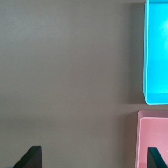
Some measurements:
1. vertical offset, wrist-cam image, gripper line to the blue bin near 145,48
(in millimeters)
up by 127 millimetres
2. Is the blue bin near 145,48 right of the gripper or left of it?
right
3. What's the distance to the blue bin near 145,48 from the camera position, in millimeters?
544 millimetres
